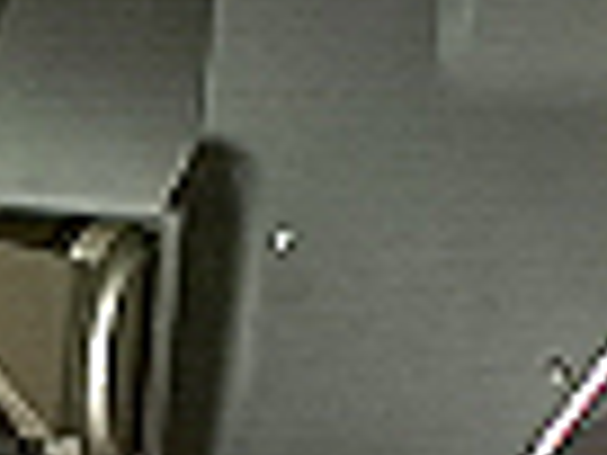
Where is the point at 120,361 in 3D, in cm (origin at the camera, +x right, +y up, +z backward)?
(-8.5, -6.2, -37.0)

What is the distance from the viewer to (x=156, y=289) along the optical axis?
0.401 meters

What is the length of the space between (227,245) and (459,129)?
128mm

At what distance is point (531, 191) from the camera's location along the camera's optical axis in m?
0.401

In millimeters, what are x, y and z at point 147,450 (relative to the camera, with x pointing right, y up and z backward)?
(-76, -107, -389)

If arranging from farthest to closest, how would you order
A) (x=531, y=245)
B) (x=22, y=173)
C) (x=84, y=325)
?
(x=22, y=173), (x=531, y=245), (x=84, y=325)

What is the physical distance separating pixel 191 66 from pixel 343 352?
7.31 inches

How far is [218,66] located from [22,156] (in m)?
0.134

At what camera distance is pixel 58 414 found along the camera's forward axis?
348mm

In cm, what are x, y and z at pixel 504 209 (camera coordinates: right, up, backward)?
(9.4, 0.9, -40.2)

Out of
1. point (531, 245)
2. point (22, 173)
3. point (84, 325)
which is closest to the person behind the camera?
point (84, 325)

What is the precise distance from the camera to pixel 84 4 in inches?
18.99

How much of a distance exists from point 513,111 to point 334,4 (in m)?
0.106

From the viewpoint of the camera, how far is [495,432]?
38.3 centimetres

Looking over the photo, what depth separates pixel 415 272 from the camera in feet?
1.318

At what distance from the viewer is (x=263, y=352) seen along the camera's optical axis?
0.401 meters

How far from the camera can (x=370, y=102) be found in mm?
419

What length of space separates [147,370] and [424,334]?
13.3 centimetres

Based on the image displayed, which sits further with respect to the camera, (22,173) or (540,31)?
(22,173)

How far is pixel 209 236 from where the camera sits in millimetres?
412

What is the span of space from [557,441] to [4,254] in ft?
0.830

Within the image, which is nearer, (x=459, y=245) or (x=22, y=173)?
(x=459, y=245)

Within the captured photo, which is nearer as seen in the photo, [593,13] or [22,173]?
[593,13]
